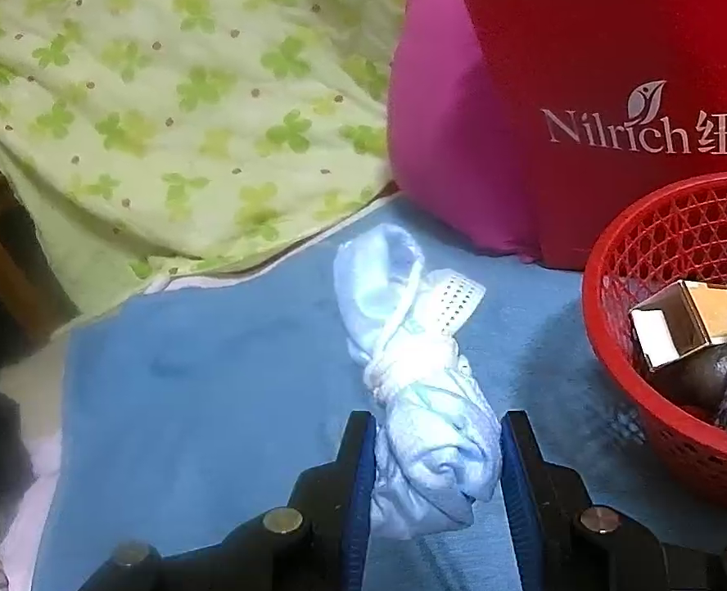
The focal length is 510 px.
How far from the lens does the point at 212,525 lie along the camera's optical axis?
44.4 cm

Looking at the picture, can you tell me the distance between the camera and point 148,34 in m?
0.920

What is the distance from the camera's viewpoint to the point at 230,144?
100.8 centimetres

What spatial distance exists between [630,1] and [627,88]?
0.226 feet

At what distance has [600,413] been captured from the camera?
346 mm

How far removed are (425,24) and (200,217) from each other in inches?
22.79

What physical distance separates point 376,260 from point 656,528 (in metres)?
0.272

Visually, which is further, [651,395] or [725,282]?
[725,282]

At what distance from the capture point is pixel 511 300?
498 millimetres

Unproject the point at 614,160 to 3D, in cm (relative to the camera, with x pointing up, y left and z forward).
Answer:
(10.9, -19.7, 35.3)

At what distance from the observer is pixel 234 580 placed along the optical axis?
0.218 ft

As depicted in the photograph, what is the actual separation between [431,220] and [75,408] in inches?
25.55

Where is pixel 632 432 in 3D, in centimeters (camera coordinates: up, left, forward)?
(-10.2, -19.4, 31.9)

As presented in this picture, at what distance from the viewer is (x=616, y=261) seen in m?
0.291

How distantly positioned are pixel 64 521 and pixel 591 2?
80.2 centimetres

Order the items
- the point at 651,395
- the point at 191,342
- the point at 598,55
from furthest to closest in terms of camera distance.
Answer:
the point at 191,342
the point at 598,55
the point at 651,395

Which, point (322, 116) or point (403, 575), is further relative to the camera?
point (322, 116)

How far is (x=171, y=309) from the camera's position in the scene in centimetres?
78.5

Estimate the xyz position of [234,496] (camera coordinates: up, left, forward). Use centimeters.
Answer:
(-19.7, 13.2, 46.1)

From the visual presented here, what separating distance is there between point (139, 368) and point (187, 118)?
0.555 m

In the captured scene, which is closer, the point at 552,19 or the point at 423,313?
the point at 423,313

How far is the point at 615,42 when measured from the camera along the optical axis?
278 mm

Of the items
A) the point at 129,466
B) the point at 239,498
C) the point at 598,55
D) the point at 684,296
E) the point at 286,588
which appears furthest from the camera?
the point at 129,466
